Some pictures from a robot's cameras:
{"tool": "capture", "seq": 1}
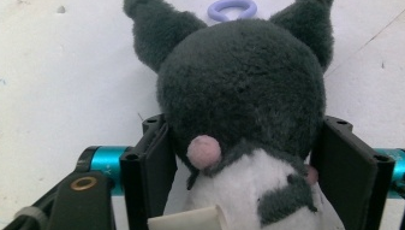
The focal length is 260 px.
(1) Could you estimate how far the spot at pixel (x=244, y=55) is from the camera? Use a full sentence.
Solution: The camera depth at the spot at pixel (x=244, y=55) is 82 millimeters.
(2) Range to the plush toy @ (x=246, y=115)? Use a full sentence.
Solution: In camera coordinates, the plush toy @ (x=246, y=115) has a depth of 77 millimeters.
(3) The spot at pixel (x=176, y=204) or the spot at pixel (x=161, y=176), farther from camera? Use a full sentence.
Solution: As for the spot at pixel (x=176, y=204) and the spot at pixel (x=161, y=176), the farther away is the spot at pixel (x=176, y=204).
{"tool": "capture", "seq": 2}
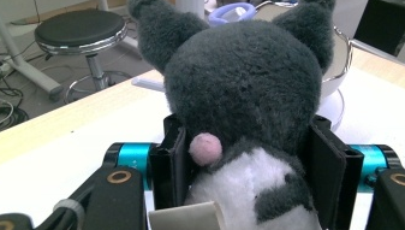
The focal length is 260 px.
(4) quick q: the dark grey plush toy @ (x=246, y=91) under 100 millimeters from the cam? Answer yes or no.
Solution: yes
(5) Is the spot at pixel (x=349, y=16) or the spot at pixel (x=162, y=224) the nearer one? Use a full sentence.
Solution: In the comparison between the spot at pixel (x=349, y=16) and the spot at pixel (x=162, y=224), the closer to the camera is the spot at pixel (x=162, y=224).
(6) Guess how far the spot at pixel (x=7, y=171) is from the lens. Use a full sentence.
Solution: By my estimate, the spot at pixel (x=7, y=171) is 266 millimeters from the camera.
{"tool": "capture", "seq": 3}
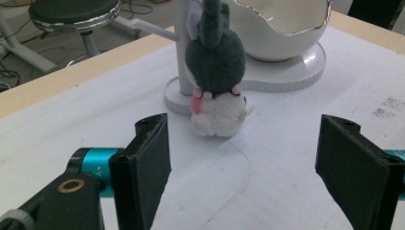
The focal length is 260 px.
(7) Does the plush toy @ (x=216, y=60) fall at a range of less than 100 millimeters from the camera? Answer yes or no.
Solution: no
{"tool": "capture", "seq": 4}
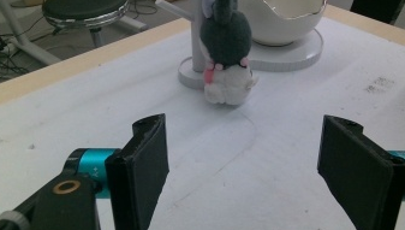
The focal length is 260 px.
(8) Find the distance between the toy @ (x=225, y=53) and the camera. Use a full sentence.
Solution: The picture puts the toy @ (x=225, y=53) at a depth of 269 millimeters.
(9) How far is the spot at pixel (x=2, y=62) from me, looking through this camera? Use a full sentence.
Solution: Measured from the camera, the spot at pixel (x=2, y=62) is 1541 millimeters away.
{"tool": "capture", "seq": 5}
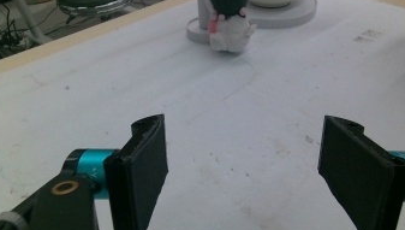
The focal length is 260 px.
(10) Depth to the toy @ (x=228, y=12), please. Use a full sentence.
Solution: Relative to the camera, the toy @ (x=228, y=12) sits at a depth of 323 millimeters.
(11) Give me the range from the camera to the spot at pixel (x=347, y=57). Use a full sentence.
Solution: In camera coordinates, the spot at pixel (x=347, y=57) has a depth of 341 millimeters.
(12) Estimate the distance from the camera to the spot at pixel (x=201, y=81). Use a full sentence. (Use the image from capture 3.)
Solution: The z-distance from the camera to the spot at pixel (x=201, y=81) is 235 millimeters.
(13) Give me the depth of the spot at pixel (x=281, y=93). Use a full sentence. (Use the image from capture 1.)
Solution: Measured from the camera, the spot at pixel (x=281, y=93) is 79 millimeters away.
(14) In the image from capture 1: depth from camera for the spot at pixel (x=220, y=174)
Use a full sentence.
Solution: The spot at pixel (x=220, y=174) appears at a camera distance of 71 millimeters.
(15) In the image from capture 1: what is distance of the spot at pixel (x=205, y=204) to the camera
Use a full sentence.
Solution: Along the camera's viewing axis, the spot at pixel (x=205, y=204) is 69 millimeters out.
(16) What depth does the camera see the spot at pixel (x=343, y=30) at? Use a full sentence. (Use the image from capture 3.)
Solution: From the lens, the spot at pixel (x=343, y=30) is about 469 millimeters away.
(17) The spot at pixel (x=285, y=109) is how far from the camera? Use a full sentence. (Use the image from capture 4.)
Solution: Looking through the camera, the spot at pixel (x=285, y=109) is about 307 millimeters away.
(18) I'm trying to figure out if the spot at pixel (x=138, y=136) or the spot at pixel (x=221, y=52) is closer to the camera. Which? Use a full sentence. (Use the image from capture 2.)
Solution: The spot at pixel (x=138, y=136) and the spot at pixel (x=221, y=52) differ in depth, and the closer of them is the spot at pixel (x=221, y=52).
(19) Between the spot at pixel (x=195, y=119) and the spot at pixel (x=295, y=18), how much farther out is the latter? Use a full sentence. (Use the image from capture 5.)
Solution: The additional distance from the camera to the spot at pixel (x=295, y=18), beyond the spot at pixel (x=195, y=119), is 126 millimeters.
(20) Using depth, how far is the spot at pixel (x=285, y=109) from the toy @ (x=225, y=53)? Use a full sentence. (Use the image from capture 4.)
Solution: The direct distance between the spot at pixel (x=285, y=109) and the toy @ (x=225, y=53) works out to 101 millimeters.
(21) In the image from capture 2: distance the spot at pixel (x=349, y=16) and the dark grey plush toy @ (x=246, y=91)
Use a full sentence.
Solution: The actual distance between the spot at pixel (x=349, y=16) and the dark grey plush toy @ (x=246, y=91) is close to 2702 millimeters.
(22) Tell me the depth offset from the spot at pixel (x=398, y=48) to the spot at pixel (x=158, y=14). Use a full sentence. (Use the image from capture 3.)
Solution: Measured from the camera, the spot at pixel (x=158, y=14) sits behind the spot at pixel (x=398, y=48) by 1549 millimeters.
